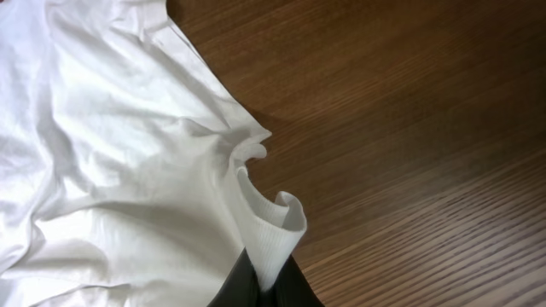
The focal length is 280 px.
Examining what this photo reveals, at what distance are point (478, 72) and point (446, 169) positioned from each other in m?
0.11

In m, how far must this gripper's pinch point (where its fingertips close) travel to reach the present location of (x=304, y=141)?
0.21

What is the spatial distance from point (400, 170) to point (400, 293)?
128 mm

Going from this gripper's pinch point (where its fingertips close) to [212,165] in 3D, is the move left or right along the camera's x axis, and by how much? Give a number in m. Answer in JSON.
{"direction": "left", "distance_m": 0.061}

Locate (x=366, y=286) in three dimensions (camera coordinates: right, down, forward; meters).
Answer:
(0.100, 0.140, 0.288)

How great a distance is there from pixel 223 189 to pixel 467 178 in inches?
10.09

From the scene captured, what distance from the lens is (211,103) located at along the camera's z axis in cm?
29.8

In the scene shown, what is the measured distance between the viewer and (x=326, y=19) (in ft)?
0.97

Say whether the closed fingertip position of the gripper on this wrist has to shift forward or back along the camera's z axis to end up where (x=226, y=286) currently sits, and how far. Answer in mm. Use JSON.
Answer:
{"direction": "back", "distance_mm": 32}

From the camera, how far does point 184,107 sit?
0.30m

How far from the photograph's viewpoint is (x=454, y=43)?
29.1cm

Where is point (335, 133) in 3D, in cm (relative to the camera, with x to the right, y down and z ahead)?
(6.9, -2.0, 29.3)

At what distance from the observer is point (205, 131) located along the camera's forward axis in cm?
29.7

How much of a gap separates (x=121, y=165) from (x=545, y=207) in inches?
17.64

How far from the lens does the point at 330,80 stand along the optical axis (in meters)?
0.29

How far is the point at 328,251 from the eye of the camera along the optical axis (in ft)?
0.95

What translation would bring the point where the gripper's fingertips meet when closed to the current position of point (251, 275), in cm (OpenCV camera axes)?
(-0.5, -0.5, -2.7)

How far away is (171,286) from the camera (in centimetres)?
29.1

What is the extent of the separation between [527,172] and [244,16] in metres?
0.34

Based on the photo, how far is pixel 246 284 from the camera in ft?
0.21

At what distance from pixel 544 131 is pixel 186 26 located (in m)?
0.40

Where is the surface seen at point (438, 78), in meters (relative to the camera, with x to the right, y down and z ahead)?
(0.178, -0.078, 0.290)
